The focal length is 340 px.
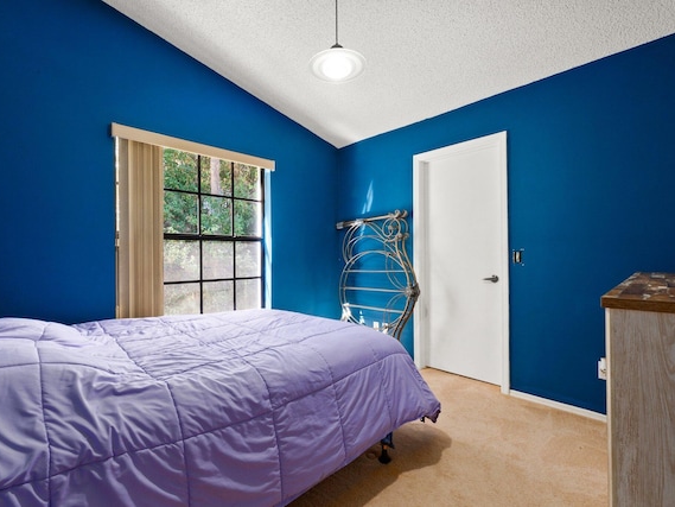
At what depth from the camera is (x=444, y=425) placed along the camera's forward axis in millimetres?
2253

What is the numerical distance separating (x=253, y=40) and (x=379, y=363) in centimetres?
247

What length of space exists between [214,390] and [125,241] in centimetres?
183

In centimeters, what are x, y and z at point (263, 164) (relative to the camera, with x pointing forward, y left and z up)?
(329, 73, 88)

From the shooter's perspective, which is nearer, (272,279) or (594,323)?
(594,323)

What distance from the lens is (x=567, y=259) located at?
8.16ft

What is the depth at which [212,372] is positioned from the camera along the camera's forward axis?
1243 millimetres

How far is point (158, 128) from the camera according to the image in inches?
104

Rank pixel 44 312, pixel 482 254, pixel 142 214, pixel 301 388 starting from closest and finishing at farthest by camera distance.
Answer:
pixel 301 388 → pixel 44 312 → pixel 142 214 → pixel 482 254

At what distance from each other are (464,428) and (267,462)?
1554mm

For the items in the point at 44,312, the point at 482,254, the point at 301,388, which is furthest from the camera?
the point at 482,254

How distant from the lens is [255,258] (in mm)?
3447

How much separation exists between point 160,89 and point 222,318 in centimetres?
191

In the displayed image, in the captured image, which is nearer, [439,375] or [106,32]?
[106,32]

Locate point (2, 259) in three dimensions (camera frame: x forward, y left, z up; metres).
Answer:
(2.00, 2.06, -0.04)

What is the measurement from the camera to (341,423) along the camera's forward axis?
145 centimetres

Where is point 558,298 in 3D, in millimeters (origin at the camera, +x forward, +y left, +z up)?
(2523, -1608, -330)

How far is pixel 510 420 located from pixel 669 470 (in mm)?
1665

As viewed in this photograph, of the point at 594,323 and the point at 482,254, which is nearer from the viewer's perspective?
the point at 594,323

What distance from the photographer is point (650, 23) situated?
2.05 metres

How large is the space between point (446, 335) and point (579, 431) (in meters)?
1.23

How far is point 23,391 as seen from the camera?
857 mm

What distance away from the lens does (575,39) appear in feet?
7.24
